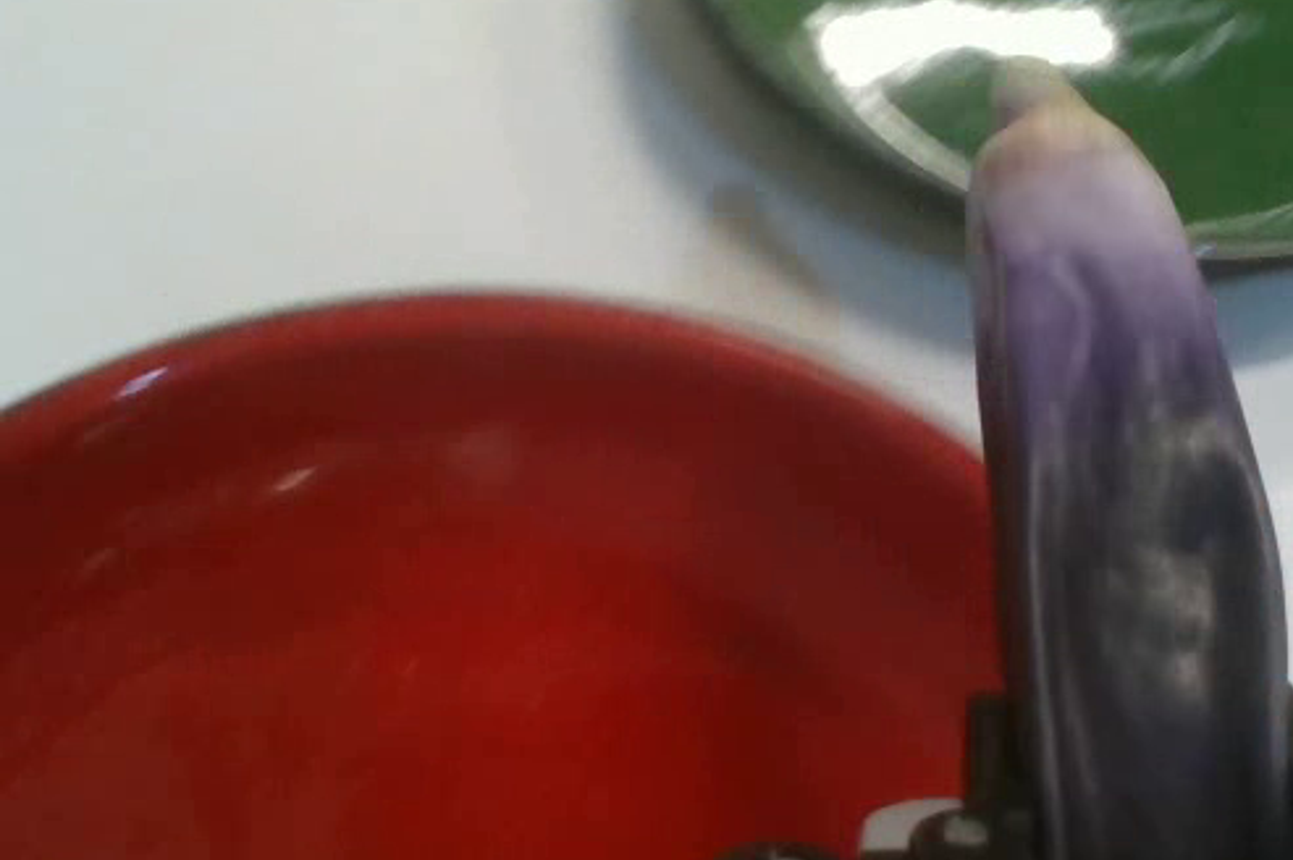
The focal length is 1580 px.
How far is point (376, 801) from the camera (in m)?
0.264
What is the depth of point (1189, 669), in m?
0.154
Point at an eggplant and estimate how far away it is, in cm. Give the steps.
Position in the image: (1139, 572)
Endpoints: (997, 556), (1271, 527)
Size in pixels = sqrt((1271 - 997)**2 + (556 - 527)**2) = 276 px
Real size ~ 2.8 cm
Depth = focal length * real size / size in pixels = 1580 * 2.8 / 276 = 16.0 cm
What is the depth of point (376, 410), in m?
0.286
